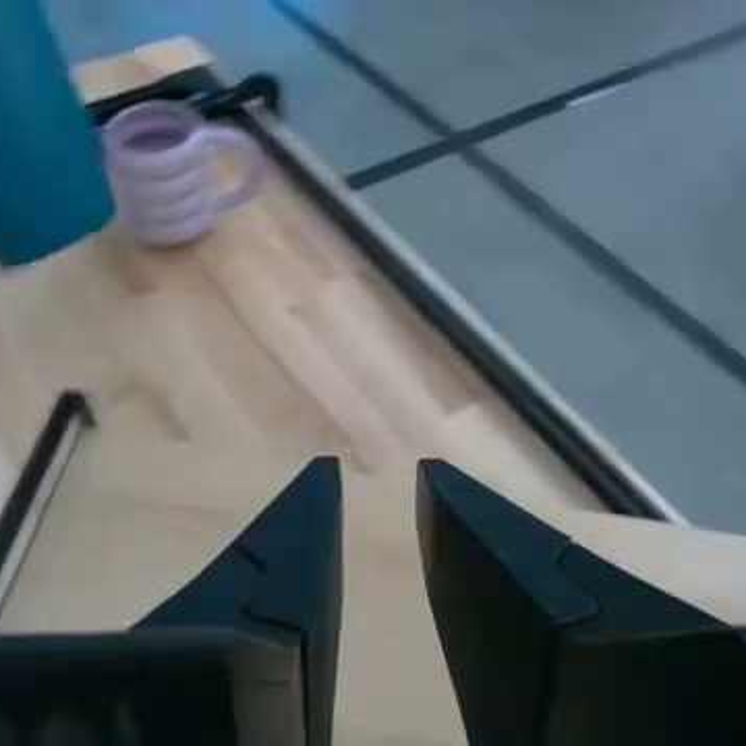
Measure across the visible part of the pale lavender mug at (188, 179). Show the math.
Physical size: about 11.7 cm
Edges: (172, 103), (200, 235)
Apparent size = sqrt((200 - 172)^2 + (235 - 103)^2) = 135 px
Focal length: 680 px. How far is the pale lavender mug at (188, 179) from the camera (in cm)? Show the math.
Depth = focal length * physical size / apparent size = 680 * 11.7 / 135 = 58.9 cm
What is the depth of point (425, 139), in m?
2.231
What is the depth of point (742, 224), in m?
2.036
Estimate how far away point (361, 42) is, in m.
2.615
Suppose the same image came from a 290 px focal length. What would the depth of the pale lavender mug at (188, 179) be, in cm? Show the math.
Depth = focal length * physical size / apparent size = 290 * 11.7 / 135 = 25.1 cm
